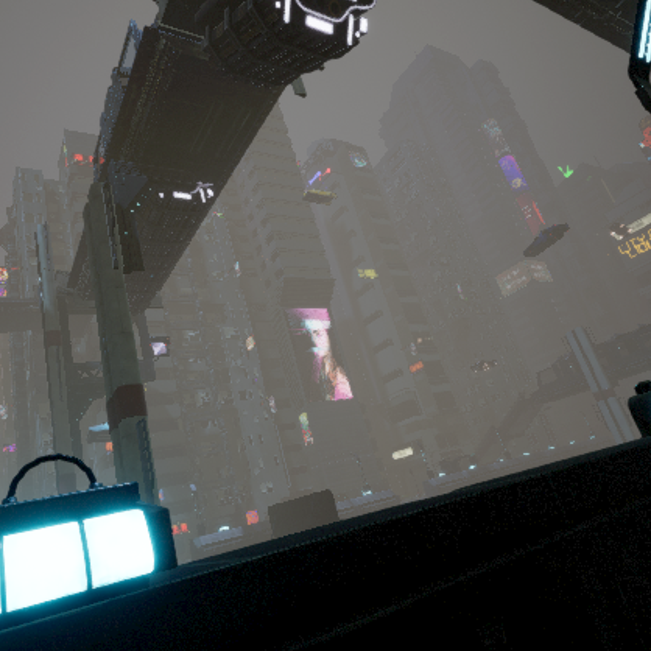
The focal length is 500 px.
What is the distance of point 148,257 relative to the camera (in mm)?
24679

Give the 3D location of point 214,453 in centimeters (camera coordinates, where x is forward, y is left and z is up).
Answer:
(6036, 1404, -1603)

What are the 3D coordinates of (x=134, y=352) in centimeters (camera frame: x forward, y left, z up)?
(1597, 641, -91)

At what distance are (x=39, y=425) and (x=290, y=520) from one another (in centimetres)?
3103

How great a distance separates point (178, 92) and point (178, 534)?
4735 centimetres

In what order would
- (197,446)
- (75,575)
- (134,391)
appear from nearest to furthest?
(75,575) → (134,391) → (197,446)

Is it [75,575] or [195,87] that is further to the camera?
[195,87]

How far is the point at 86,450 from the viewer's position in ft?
166

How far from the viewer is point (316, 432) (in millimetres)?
66691

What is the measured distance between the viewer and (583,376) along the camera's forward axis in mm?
66979

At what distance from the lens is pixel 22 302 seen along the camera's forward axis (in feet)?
150

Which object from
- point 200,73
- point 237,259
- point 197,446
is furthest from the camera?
point 237,259

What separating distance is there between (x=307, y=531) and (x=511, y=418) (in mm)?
77318

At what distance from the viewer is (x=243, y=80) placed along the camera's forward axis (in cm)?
1662

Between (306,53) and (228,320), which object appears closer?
(306,53)

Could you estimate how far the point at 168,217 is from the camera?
73.2 ft

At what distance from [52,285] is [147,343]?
730 cm

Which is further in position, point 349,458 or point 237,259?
point 237,259

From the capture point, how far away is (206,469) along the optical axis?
193 ft

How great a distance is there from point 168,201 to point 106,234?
494cm

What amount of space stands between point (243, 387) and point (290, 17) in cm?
5486

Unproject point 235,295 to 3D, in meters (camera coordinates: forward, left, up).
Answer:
(70.64, 13.12, 4.31)

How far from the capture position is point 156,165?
20.8 metres
